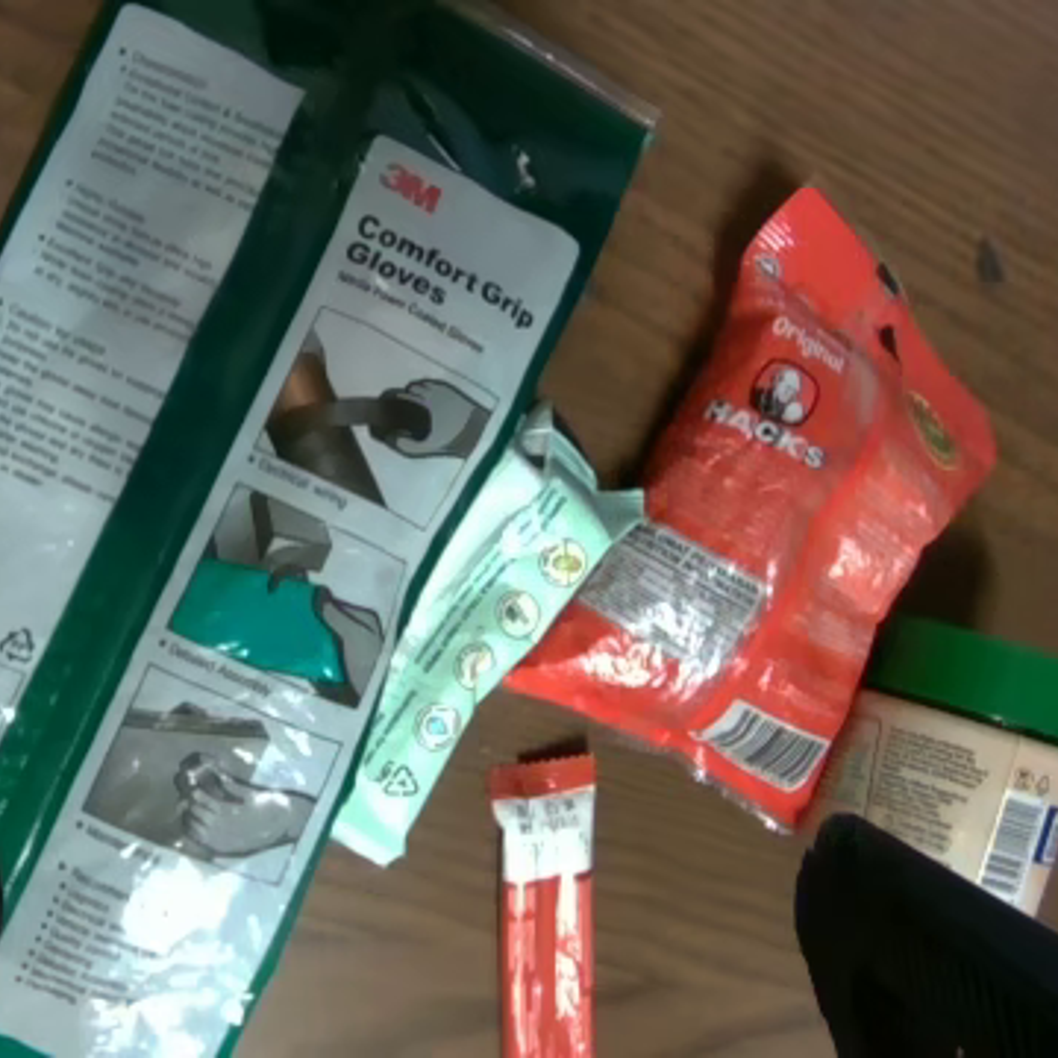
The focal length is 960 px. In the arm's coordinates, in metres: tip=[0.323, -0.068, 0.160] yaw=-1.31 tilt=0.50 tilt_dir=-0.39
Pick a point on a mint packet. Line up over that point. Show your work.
Mint packet: at (492, 636)
Spot straight below the gripper: (205, 635)
Gap right in the image: about 0.076 m
Gap up in the image: about -0.005 m
Image right, in the arm's axes = (cos(yaw), sin(yaw)) = (cos(-1.31), sin(-1.31)) = (0.258, -0.966)
Image up, in the arm's axes = (-sin(yaw), cos(yaw)) = (0.966, 0.258)
Move = gap right * image right + gap up * image up = 0.076 * (0.258, -0.966) + (-0.005) * (0.966, 0.258) = (0.015, -0.075) m
New position = tip + move = (0.323, -0.068) + (0.015, -0.075) = (0.338, -0.143) m
Distance to move = sqrt(0.015^2 + (-0.075)^2) = 0.076 m
Lined up before moving (within 0.02 m)? 0.076 >= 0.02, so no
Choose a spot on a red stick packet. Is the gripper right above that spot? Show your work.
Red stick packet: at (542, 900)
Spot straight below the gripper: (205, 635)
Gap right in the image: about 0.104 m
Gap up in the image: about -0.091 m
Image right, in the arm's axes = (cos(yaw), sin(yaw)) = (cos(-1.31), sin(-1.31)) = (0.258, -0.966)
Image up, in the arm's axes = (-sin(yaw), cos(yaw)) = (0.966, 0.258)
Move = gap right * image right + gap up * image up = 0.104 * (0.258, -0.966) + (-0.091) * (0.966, 0.258) = (-0.061, -0.124) m
New position = tip + move = (0.323, -0.068) + (-0.061, -0.124) = (0.262, -0.192) m
Distance to move = sqrt((-0.061)^2 + (-0.124)^2) = 0.138 m
Lined up (within 0.02 m)? 0.138 >= 0.02, so no
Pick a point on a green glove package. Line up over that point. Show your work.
Green glove package: at (180, 442)
Spot straight below the gripper: (205, 635)
Gap right in the image: about -0.004 m
Gap up in the image: about 0.046 m
Image right, in the arm's axes = (cos(yaw), sin(yaw)) = (cos(-1.31), sin(-1.31)) = (0.258, -0.966)
Image up, in the arm's axes = (-sin(yaw), cos(yaw)) = (0.966, 0.258)
Move = gap right * image right + gap up * image up = -0.004 * (0.258, -0.966) + 0.046 * (0.966, 0.258) = (0.043, 0.016) m
New position = tip + move = (0.323, -0.068) + (0.043, 0.016) = (0.366, -0.052) m
Distance to move = sqrt(0.043^2 + 0.016^2) = 0.046 m
Lined up before moving (within 0.02 m)? 0.046 >= 0.02, so no
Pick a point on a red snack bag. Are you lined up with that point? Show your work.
Red snack bag: at (783, 504)
Spot straight below the gripper: (205, 635)
Gap right in the image: about 0.156 m
Gap up in the image: about 0.031 m
Image right, in the arm's axes = (cos(yaw), sin(yaw)) = (cos(-1.31), sin(-1.31)) = (0.258, -0.966)
Image up, in the arm's axes = (-sin(yaw), cos(yaw)) = (0.966, 0.258)
Move = gap right * image right + gap up * image up = 0.156 * (0.258, -0.966) + 0.031 * (0.966, 0.258) = (0.070, -0.143) m
New position = tip + move = (0.323, -0.068) + (0.070, -0.143) = (0.393, -0.211) m
Distance to move = sqrt(0.070^2 + (-0.143)^2) = 0.159 m
Lined up (within 0.02 m)? 0.159 >= 0.02, so no
